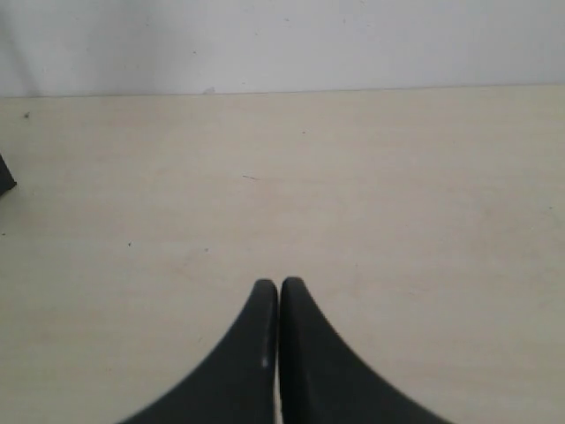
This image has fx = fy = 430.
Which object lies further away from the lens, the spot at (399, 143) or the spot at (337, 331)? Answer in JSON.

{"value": "spot at (399, 143)"}

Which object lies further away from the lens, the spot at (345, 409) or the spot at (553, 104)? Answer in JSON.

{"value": "spot at (553, 104)"}

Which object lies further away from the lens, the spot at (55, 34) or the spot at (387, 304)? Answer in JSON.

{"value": "spot at (55, 34)"}

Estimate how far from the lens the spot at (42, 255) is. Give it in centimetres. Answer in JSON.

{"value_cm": 40.7}

